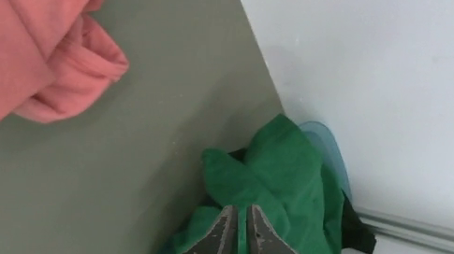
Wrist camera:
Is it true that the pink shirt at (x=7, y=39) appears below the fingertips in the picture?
No.
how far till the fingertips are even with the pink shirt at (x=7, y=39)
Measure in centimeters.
13.6 cm.
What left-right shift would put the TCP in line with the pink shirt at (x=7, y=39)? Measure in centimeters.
Left: 15.6 cm.
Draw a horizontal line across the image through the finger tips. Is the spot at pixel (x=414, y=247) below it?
Yes.
